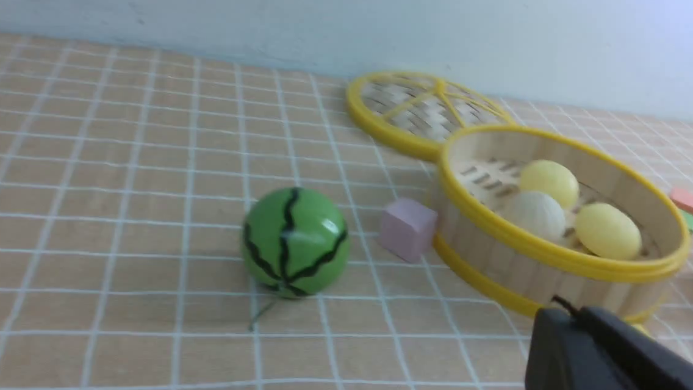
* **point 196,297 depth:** 14.8 in
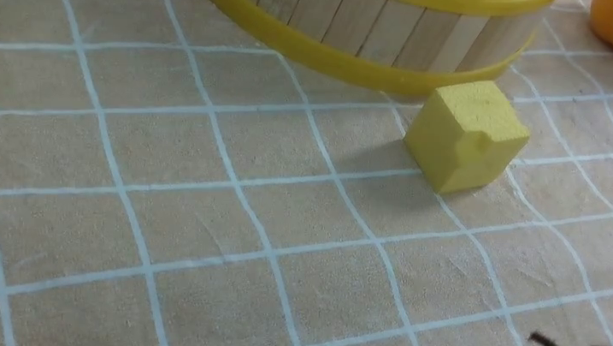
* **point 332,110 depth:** 14.2 in
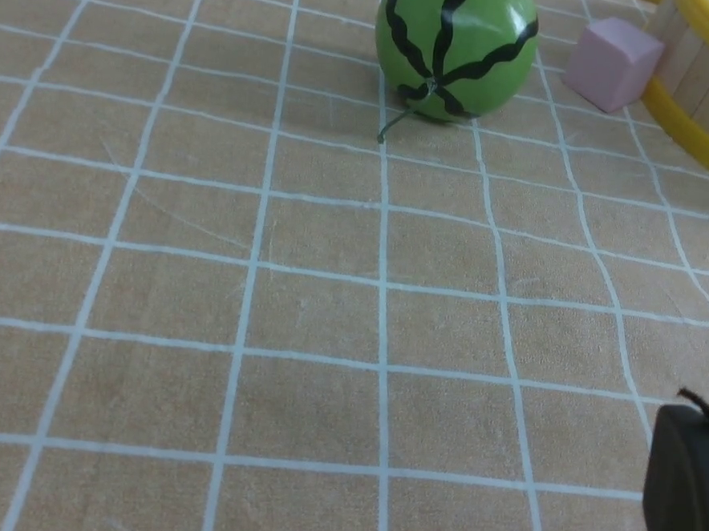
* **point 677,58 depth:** 15.3 in
